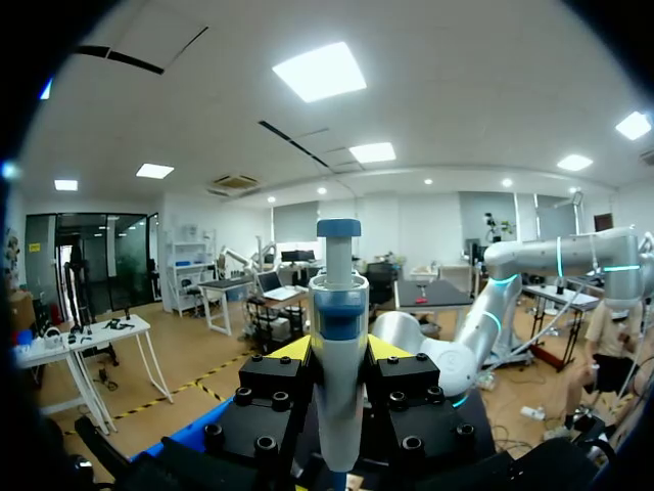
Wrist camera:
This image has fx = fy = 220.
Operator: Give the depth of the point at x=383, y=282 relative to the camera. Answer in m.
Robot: around 3.29 m
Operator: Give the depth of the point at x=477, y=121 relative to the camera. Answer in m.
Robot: around 1.71 m
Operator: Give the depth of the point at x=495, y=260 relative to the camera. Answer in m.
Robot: around 0.47 m
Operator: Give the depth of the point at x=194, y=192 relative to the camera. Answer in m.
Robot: around 3.93 m
